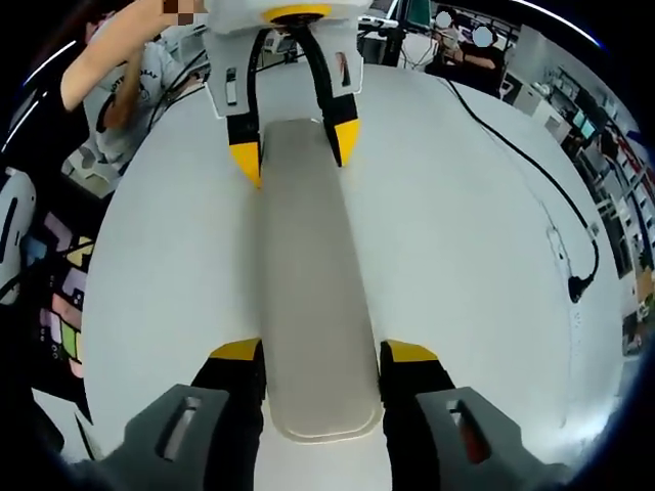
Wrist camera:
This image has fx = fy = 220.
* **the spot at column 405, row 175 → the case at column 307, row 266 length:** 5.3 in.
* **farther from camera (the spot at column 464, row 381 vs the spot at column 221, row 400):** The spot at column 464, row 381.
* **depth reading for the spot at column 317, row 285:** 4.1 in.
